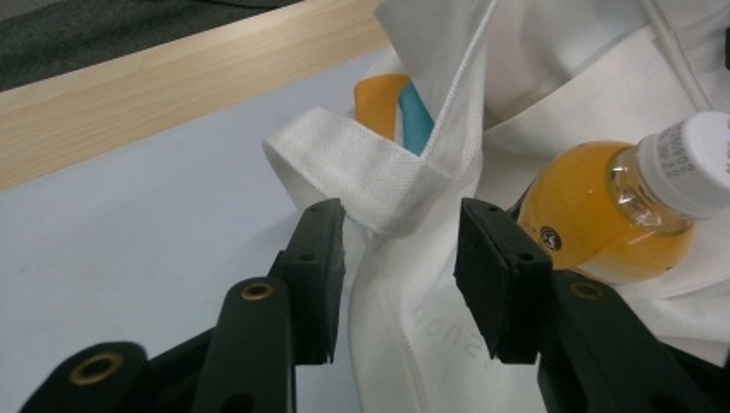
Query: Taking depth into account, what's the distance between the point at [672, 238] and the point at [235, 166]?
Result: My estimate is 25 cm.
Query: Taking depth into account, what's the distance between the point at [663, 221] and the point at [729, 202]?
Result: My estimate is 2 cm.
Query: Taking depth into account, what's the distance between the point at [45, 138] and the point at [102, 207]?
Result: My estimate is 8 cm.
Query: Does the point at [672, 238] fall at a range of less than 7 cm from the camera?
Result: no
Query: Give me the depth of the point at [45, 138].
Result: The point at [45, 138] sits about 27 cm away.
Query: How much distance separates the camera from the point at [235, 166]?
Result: I'd say 26 cm.
